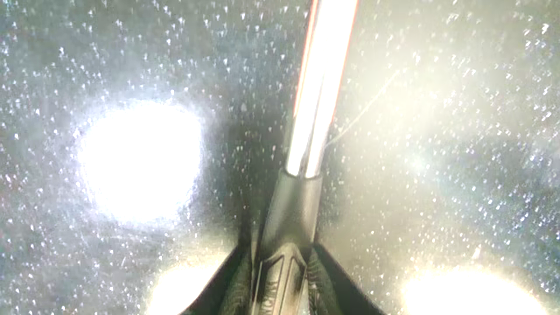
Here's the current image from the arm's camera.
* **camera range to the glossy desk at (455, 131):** 8 cm
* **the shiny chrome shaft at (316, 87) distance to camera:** 8 cm
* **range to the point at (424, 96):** 8 cm
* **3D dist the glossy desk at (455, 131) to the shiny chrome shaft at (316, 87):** 4 cm
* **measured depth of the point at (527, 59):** 8 cm
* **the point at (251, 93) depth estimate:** 8 cm
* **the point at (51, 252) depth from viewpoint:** 9 cm
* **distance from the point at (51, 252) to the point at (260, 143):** 8 cm
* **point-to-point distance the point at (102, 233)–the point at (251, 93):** 6 cm
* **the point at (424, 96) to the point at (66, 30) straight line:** 10 cm
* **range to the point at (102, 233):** 9 cm
